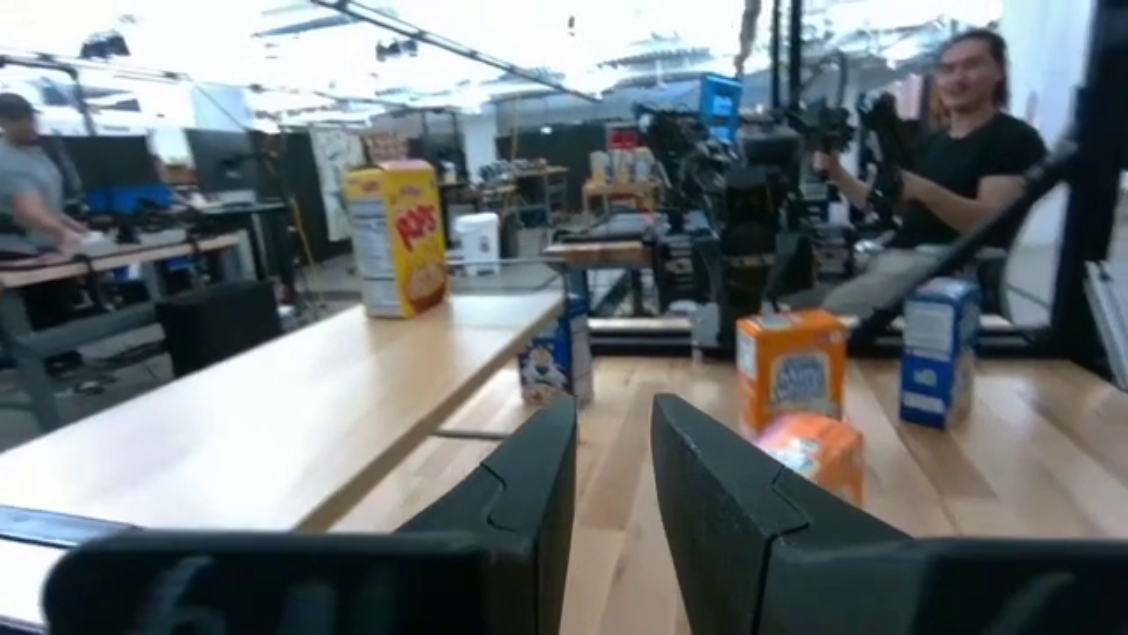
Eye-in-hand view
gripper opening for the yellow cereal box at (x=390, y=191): 3.1 inches
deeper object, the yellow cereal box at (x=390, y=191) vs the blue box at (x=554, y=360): the blue box
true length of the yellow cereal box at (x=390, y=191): 4.9 inches
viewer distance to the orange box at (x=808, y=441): 10.7 inches
